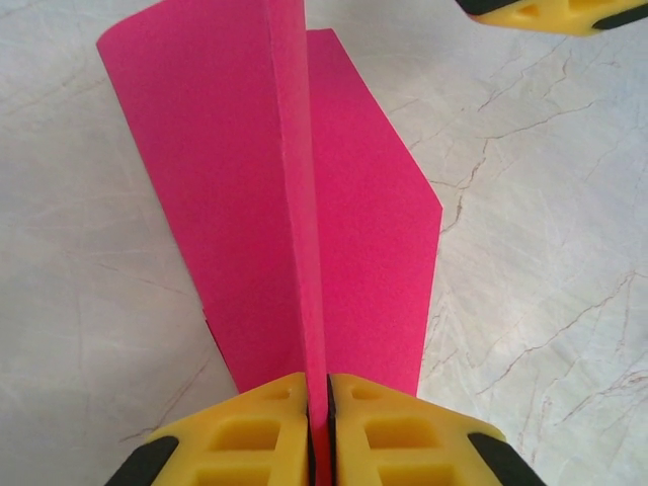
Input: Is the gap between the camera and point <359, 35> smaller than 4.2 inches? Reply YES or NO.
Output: NO.
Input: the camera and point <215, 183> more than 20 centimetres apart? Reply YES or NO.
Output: NO.
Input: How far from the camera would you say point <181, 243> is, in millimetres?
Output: 116
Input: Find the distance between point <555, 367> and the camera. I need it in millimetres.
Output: 140
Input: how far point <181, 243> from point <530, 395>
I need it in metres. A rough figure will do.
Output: 0.12
